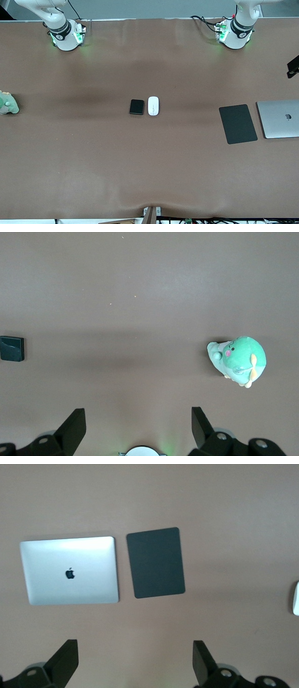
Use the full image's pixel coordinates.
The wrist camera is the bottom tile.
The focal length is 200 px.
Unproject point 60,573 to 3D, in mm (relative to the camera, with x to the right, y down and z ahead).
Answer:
(-287, -9, 626)

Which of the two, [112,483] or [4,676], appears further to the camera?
[4,676]

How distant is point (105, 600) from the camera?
0.636 metres

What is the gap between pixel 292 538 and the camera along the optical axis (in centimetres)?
58.8

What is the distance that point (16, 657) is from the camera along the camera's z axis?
692 millimetres

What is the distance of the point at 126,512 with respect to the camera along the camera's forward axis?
593mm

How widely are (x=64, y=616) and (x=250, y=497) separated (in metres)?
0.696

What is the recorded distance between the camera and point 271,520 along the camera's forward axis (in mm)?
581

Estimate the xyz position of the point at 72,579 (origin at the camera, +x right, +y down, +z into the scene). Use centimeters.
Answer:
(-24.9, 1.2, 62.8)

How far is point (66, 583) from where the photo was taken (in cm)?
63.1

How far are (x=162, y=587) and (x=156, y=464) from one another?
14.51 inches

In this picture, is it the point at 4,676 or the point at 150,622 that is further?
the point at 4,676

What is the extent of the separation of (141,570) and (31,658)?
0.512 meters

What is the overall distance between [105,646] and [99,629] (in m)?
0.065

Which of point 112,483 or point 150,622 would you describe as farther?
point 150,622

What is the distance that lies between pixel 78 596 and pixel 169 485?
0.447 metres

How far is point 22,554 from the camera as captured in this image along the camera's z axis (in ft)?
2.040

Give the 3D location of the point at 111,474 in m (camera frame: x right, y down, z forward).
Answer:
(-0.114, -0.300, 0.576)

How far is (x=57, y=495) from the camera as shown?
0.592 metres

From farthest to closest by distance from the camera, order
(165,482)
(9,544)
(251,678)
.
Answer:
(251,678) → (9,544) → (165,482)

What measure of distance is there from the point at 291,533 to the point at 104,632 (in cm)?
66.5

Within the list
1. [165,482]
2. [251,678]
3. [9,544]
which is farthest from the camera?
[251,678]

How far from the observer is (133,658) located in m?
0.674
